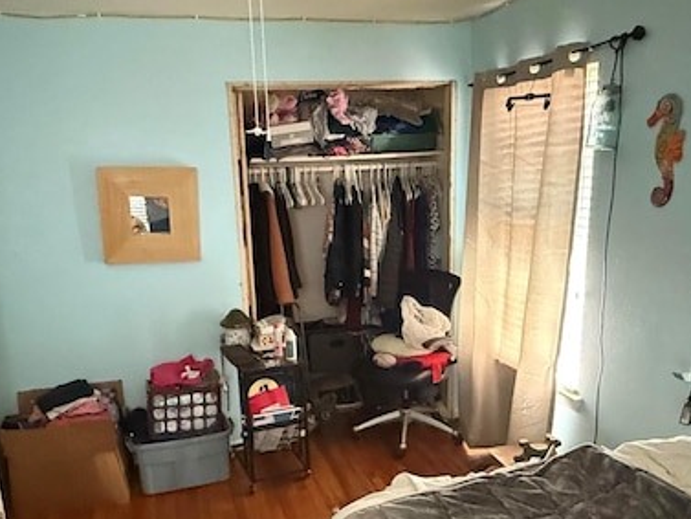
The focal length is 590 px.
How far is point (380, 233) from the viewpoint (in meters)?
3.64

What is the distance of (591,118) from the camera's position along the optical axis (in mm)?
2497

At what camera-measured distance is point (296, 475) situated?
3.03m

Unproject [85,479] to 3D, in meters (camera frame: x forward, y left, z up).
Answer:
(2.71, 1.27, -1.07)

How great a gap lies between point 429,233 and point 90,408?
2.18 metres

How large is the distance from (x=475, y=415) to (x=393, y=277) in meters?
0.95

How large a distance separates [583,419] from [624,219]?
92 cm

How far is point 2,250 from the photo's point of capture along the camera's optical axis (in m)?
2.89

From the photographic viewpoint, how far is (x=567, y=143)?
2.58 metres

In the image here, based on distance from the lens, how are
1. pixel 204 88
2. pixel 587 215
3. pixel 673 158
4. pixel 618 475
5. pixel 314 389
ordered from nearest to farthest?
pixel 618 475 < pixel 673 158 < pixel 587 215 < pixel 204 88 < pixel 314 389

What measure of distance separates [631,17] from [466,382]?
2.04 meters

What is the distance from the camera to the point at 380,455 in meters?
3.26

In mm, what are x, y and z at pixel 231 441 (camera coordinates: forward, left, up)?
(3320, 668, -1068)

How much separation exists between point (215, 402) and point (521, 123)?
80.8 inches

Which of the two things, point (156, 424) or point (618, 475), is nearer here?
point (618, 475)

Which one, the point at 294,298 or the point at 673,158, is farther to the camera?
the point at 294,298

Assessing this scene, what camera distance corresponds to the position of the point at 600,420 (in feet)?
8.38

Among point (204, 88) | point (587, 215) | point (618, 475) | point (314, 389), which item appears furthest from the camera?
point (314, 389)

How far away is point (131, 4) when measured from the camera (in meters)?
2.77

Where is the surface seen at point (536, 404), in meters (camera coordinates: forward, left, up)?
(2.80, -0.92, -0.70)

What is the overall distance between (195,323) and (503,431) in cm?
182

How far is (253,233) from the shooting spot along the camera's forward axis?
349 cm

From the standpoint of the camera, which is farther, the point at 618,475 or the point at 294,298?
the point at 294,298
